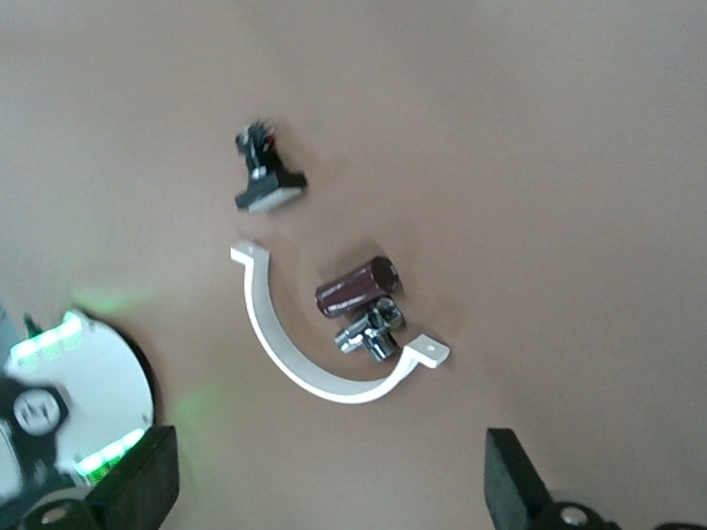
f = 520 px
If I'm looking through this camera, how far away is the spot at 673,378?
Approximately 30.8 cm.
If I'm looking through this camera, how far away is the brown cylinder at 358,289?
Approximately 38.0 cm.
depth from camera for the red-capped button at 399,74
Not in view.
